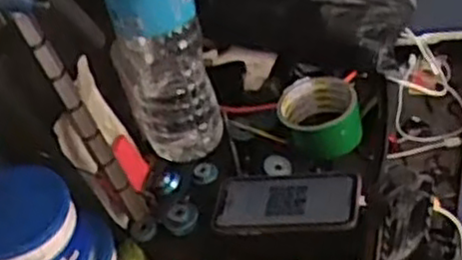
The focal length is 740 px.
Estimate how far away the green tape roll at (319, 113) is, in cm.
82.5
